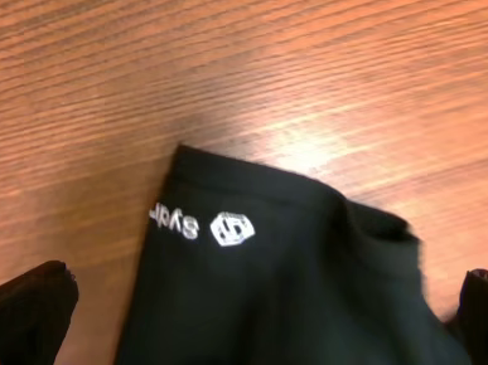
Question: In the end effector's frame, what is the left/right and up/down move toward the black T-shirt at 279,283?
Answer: 0.2 in right / 3.0 in down

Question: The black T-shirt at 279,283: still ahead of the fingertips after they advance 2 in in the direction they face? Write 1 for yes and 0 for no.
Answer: 1

